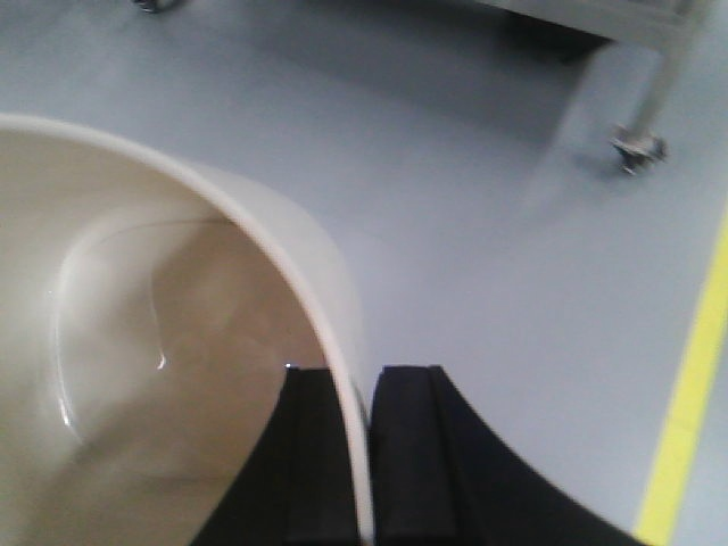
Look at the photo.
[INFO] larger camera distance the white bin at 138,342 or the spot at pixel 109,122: the spot at pixel 109,122
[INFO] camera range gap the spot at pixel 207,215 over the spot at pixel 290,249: 5.6 centimetres
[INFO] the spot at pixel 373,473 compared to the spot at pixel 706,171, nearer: the spot at pixel 373,473
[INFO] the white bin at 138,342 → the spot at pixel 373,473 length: 15.1 centimetres
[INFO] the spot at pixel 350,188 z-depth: 139.9 centimetres
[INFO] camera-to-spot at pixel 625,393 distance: 105.4 centimetres
